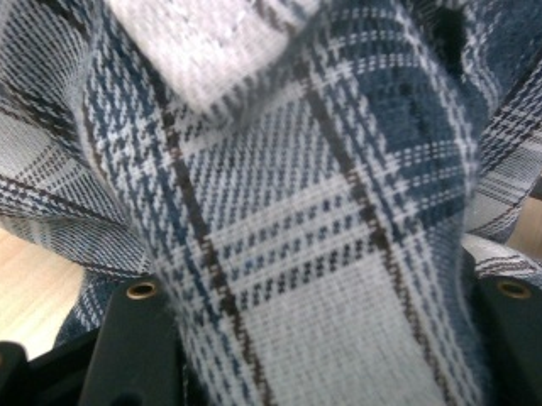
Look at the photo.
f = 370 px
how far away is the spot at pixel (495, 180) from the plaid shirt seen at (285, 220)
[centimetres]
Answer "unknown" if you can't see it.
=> 6.9 cm
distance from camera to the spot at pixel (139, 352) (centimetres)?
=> 6.3 cm
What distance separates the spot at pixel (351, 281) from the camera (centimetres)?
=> 5.7 cm
